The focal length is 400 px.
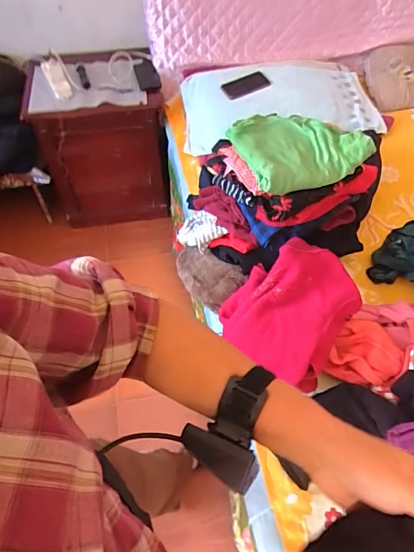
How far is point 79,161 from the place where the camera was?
1572 millimetres

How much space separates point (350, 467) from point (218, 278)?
2.381 ft

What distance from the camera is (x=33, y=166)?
1.571 metres

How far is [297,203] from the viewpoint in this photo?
0.863m

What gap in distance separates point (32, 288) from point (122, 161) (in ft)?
4.690

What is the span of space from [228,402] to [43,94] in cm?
140.7

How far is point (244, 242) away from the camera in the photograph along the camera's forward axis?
1.003 metres

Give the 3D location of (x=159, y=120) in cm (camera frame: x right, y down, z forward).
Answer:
(-17.9, -58.4, 150.0)

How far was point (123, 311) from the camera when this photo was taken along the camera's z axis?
33.8cm

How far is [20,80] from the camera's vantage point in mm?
1412

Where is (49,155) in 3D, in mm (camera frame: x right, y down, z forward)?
(-605, -462, 1536)

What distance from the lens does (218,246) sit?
3.446ft

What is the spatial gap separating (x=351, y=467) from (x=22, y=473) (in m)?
0.228

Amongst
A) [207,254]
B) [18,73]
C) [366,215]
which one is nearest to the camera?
[207,254]

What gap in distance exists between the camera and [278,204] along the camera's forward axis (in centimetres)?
88.7

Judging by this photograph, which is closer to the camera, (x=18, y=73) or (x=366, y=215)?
(x=366, y=215)

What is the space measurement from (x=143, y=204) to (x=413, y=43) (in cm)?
127.5

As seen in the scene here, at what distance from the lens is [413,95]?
1.559 m

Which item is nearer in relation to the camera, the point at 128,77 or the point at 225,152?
the point at 225,152

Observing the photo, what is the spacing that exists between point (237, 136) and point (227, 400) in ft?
2.279

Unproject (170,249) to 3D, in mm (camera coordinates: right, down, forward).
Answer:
(-157, -113, 1726)

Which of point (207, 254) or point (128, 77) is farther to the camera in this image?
point (128, 77)

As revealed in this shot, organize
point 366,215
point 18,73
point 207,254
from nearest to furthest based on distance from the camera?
point 207,254
point 366,215
point 18,73
